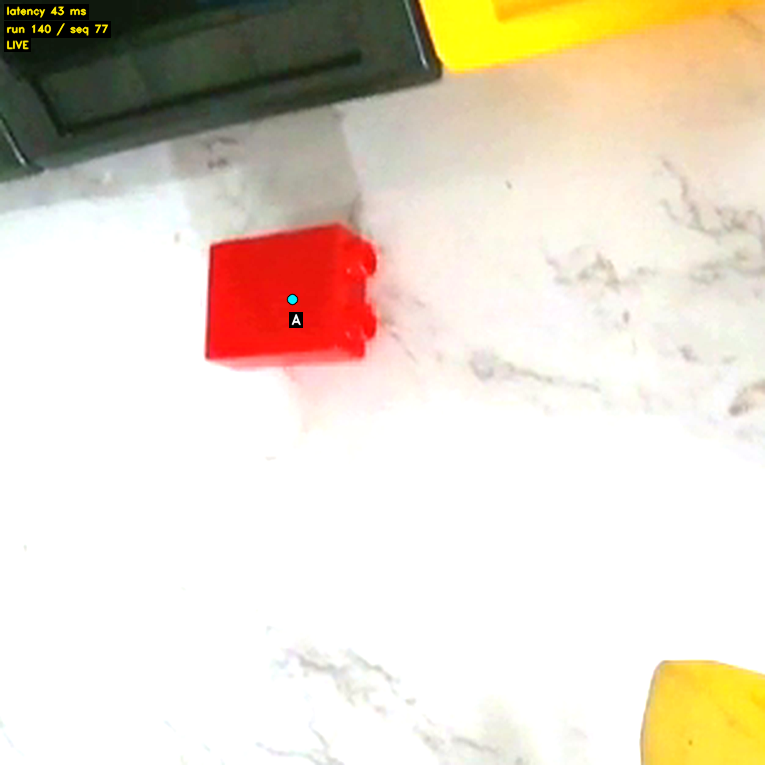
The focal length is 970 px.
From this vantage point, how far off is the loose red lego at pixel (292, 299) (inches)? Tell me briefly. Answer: Around 9.3 in.
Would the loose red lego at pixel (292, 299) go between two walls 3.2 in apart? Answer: yes
